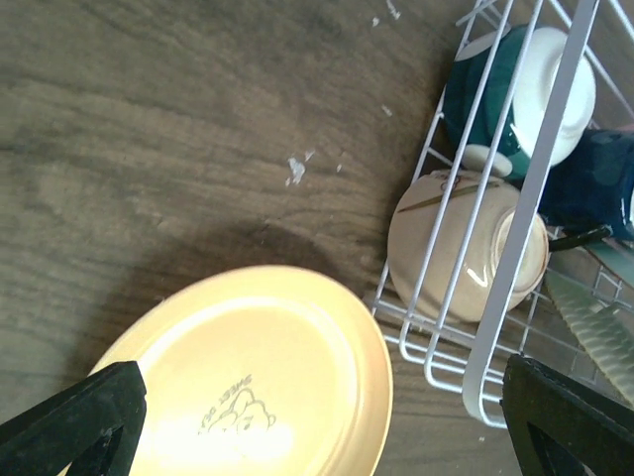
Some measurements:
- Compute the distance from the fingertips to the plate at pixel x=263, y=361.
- Approximately 154 mm.
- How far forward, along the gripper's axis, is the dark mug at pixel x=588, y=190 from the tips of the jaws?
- Approximately 211 mm.
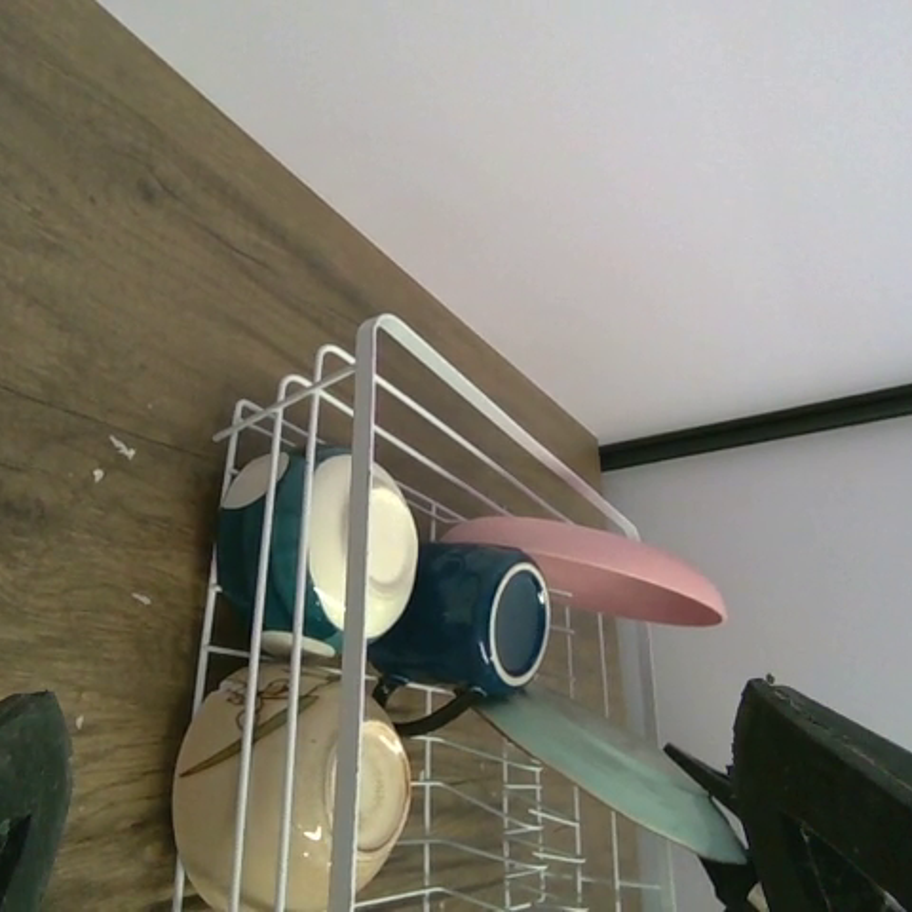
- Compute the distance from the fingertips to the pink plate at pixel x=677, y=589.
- Approximately 383 mm.
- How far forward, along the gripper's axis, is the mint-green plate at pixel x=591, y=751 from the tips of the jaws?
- Approximately 238 mm.
